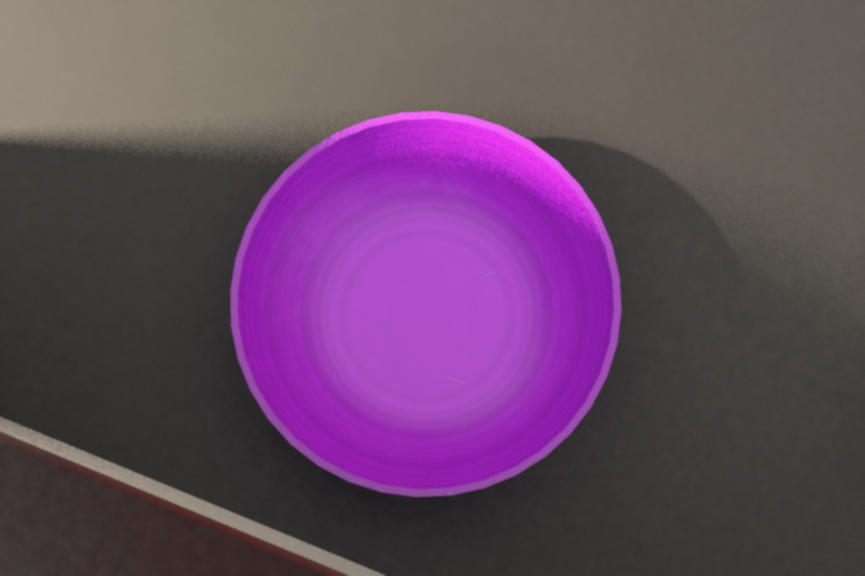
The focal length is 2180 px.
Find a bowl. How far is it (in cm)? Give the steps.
Position in the image: (425, 304)
Edge pixels: (253, 215), (597, 393)
Size in pixels = sqrt((597 - 253)**2 + (393 - 215)**2) = 387 px
Actual size ~ 16.1 cm
Depth = focal length * actual size / size in pixels = 2180 * 16.1 / 387 = 90.7 cm
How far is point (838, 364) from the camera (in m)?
0.936
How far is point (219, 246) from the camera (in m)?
0.948
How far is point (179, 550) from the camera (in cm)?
92.2
